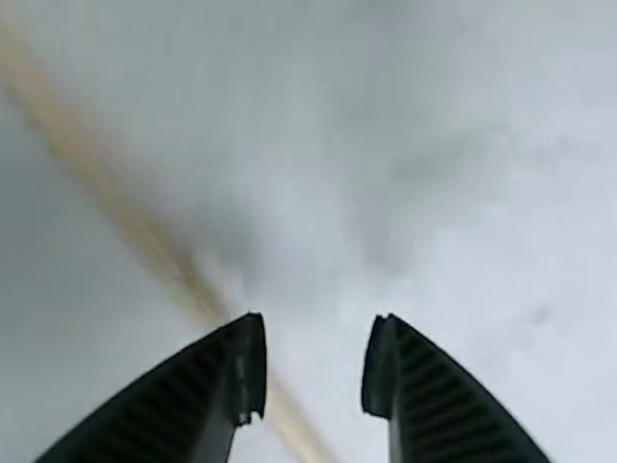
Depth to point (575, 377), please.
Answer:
14.0 centimeters
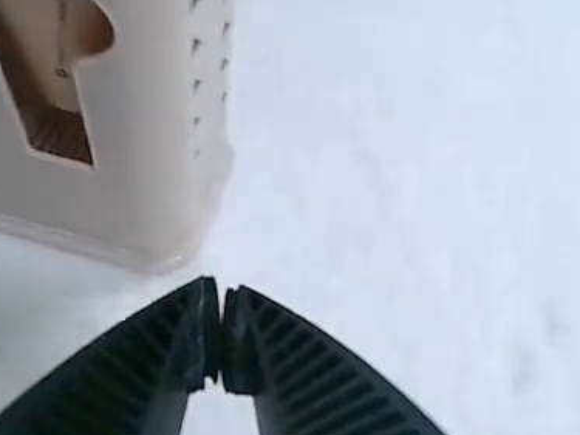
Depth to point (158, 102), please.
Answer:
18.8 centimeters
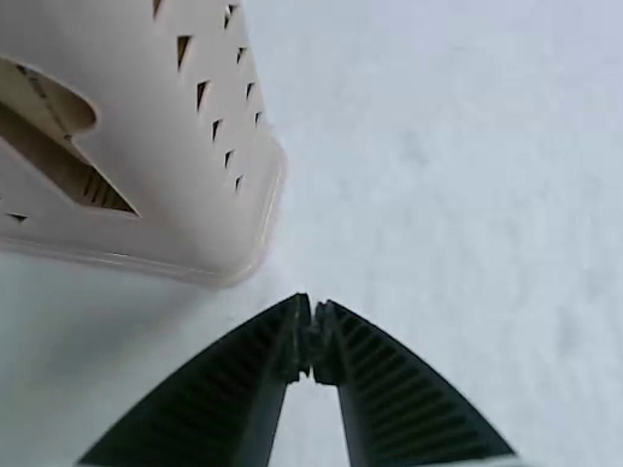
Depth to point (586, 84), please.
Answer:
25.0 centimeters
